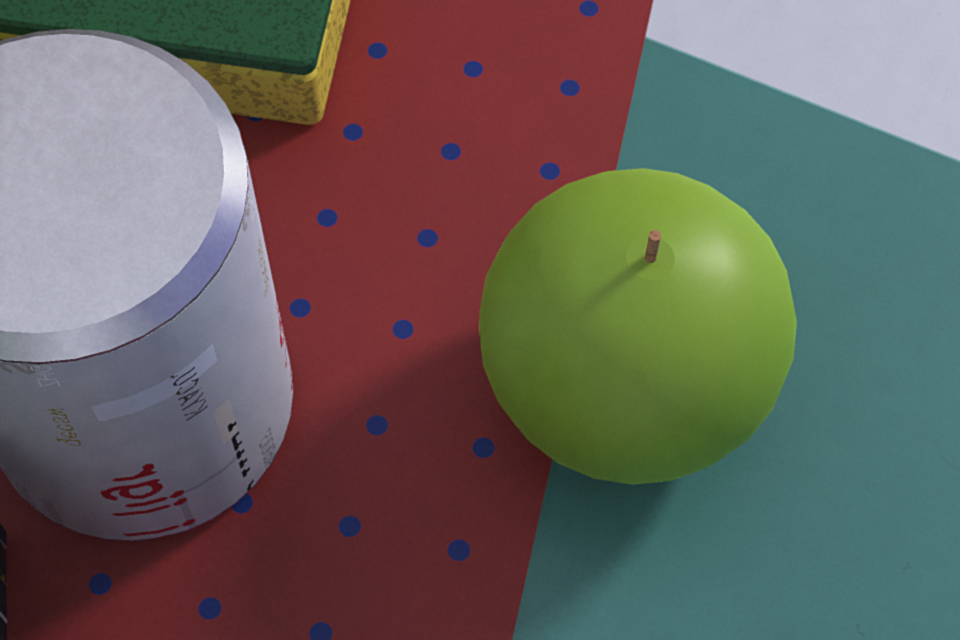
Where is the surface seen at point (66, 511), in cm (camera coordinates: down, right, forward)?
(4.4, -9.4, 40.0)

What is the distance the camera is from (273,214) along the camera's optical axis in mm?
457

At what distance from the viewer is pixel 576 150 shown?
46.7cm

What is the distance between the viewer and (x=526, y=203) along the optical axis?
0.459 m

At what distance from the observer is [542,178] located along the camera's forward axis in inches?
18.22

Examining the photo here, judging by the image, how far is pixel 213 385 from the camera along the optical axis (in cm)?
36.1

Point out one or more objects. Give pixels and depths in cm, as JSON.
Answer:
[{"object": "can", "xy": [130, 291], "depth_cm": 32.4}]

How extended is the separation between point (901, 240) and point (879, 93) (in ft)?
3.835

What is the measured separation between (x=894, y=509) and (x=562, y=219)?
0.370ft

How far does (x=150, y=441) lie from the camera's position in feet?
1.194

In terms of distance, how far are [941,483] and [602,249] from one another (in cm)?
11.3

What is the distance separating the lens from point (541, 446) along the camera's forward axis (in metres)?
0.398

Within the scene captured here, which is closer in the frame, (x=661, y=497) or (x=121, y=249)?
(x=121, y=249)

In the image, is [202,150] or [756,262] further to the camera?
[756,262]

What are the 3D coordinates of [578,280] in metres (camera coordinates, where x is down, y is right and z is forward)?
(-0.008, 0.021, 0.377)

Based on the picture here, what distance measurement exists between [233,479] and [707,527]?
11.4 centimetres

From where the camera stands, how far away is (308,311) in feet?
1.460

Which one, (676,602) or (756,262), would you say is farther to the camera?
(676,602)
